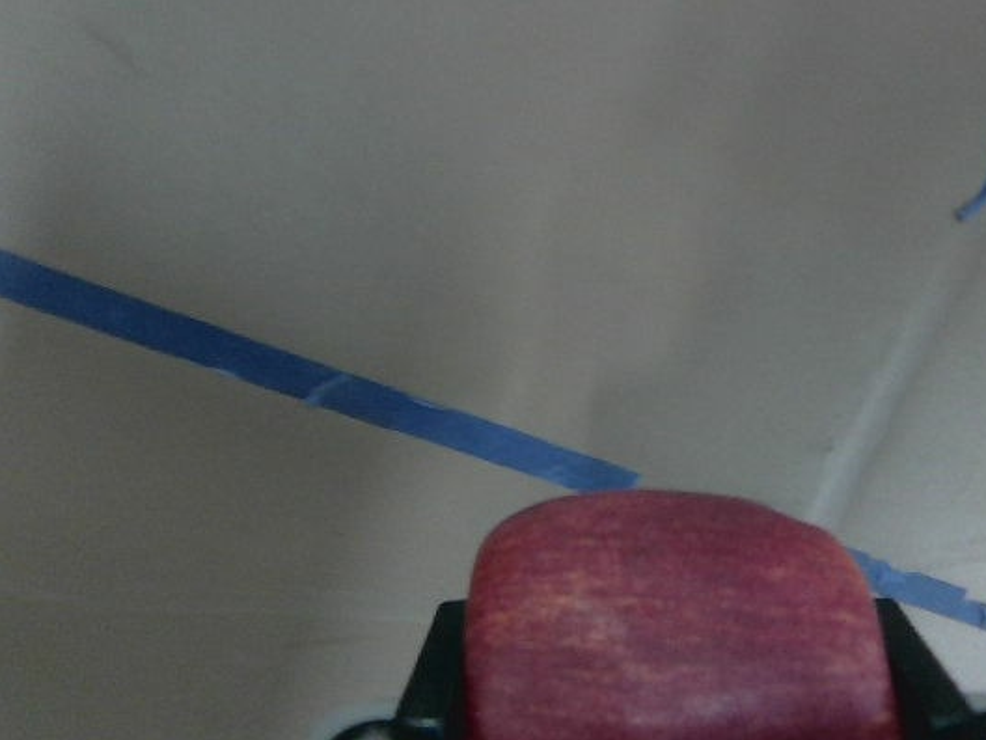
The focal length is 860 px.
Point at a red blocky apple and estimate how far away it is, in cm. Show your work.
Pixel: (653, 630)
Endpoints: (466, 631), (878, 631)
Size in the image = 878 − 466 = 412 px
Actual size ≈ 6.4 cm
Depth = focal length × actual size / size in the image = 860 × 6.4 / 412 = 13.4 cm
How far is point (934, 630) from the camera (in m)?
0.244
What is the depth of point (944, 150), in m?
0.213
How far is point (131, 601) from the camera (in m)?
0.197
